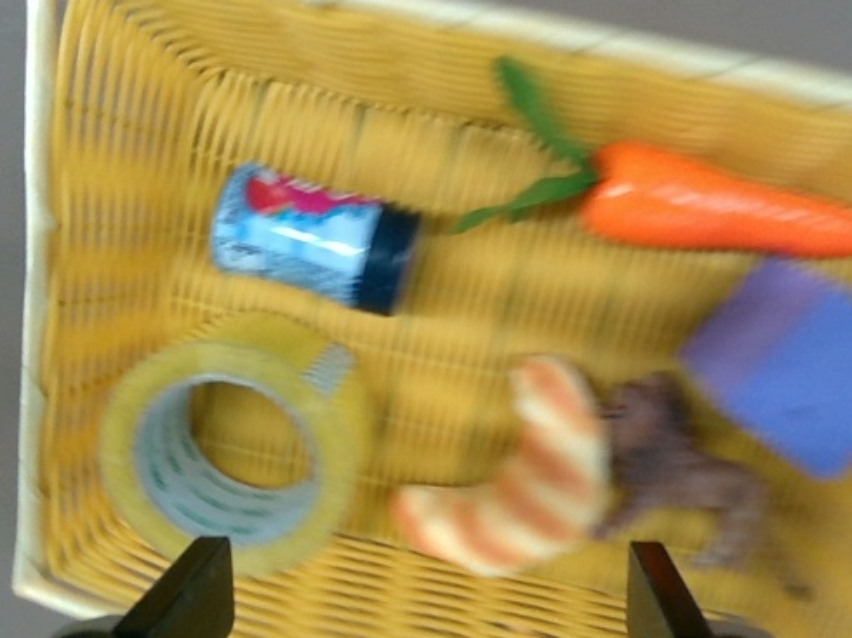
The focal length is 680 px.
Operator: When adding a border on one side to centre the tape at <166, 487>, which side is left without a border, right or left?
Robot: right
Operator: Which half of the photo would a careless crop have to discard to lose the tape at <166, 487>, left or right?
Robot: left
